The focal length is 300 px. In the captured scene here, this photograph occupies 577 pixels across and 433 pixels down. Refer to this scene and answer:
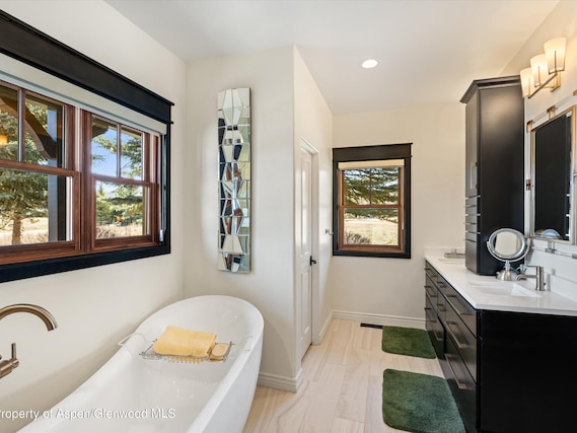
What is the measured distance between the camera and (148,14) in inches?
78.5

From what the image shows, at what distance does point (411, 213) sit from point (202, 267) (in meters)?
2.63

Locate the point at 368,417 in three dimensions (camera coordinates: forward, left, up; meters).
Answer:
(2.11, -0.56, -1.41)

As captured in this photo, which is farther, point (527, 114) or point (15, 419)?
point (527, 114)

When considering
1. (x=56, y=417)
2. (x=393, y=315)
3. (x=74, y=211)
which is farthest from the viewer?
(x=393, y=315)

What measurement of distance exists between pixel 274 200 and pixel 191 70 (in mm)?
1457

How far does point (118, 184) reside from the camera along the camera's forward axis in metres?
2.09

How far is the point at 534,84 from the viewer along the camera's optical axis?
2120mm

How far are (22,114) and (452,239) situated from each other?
4.09m

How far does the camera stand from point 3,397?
1.33 meters

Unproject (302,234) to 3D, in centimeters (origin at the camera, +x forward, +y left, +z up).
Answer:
(280, -13, -17)

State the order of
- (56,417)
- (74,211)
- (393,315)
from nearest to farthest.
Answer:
(56,417)
(74,211)
(393,315)

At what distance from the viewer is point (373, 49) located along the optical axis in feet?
8.11

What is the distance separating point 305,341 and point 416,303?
5.41ft

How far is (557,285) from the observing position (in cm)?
196

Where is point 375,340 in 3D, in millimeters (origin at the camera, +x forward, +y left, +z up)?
(3386, -979, -1397)

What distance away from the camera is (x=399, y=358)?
2959mm

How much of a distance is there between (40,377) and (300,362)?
1.84 m

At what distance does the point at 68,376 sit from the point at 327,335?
8.47 feet

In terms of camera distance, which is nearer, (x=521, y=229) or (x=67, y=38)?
(x=67, y=38)

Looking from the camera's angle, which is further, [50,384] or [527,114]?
[527,114]

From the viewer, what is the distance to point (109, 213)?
6.71 feet

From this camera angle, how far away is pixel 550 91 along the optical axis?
207 centimetres
